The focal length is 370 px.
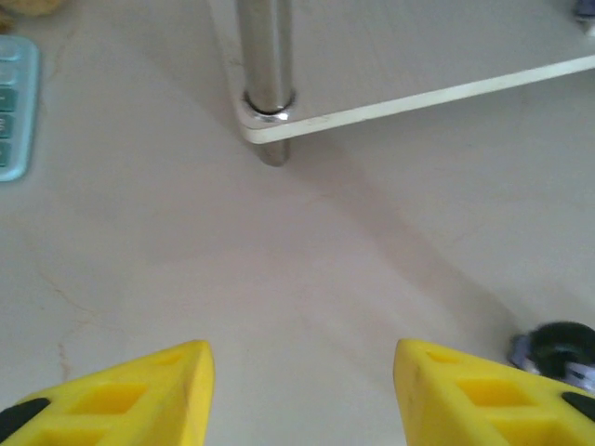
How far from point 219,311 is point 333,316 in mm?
72

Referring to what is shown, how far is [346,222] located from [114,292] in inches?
6.25

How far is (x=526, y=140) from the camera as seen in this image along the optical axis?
276 mm

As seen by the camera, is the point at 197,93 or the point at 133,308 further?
the point at 197,93

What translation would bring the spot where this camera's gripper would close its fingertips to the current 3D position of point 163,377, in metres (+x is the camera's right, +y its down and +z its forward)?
(-0.028, -0.004, -0.022)

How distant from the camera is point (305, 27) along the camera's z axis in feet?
0.723

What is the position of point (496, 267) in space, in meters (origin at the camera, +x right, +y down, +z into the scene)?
(0.135, 0.030, 0.246)

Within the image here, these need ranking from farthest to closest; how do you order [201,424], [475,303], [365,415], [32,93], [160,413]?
[32,93]
[475,303]
[365,415]
[201,424]
[160,413]

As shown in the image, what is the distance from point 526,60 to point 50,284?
328 millimetres

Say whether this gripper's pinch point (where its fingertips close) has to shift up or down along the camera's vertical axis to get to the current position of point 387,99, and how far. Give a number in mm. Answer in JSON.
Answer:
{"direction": "up", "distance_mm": 105}

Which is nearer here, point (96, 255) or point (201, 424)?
point (201, 424)

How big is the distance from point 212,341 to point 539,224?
0.779ft

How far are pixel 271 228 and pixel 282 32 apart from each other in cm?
12.8

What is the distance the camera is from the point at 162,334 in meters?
0.227

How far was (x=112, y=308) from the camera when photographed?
0.757 feet

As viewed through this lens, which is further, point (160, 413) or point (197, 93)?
point (197, 93)

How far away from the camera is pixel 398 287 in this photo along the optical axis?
24.0cm

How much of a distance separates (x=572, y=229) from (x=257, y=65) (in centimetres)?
24.3

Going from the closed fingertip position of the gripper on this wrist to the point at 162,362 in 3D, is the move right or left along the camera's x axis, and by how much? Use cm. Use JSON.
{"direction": "left", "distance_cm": 3.1}

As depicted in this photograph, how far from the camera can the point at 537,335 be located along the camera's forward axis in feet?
0.654

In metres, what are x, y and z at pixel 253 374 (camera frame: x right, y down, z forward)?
(-0.027, 0.093, 0.222)

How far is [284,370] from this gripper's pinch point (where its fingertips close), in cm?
14.1

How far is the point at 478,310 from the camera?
237 millimetres

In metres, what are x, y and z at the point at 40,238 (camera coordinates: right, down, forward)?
(-0.173, 0.011, 0.243)

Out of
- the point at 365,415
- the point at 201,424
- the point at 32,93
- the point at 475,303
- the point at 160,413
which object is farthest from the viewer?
the point at 32,93

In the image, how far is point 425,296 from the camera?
0.239 meters

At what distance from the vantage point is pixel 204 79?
0.284 metres
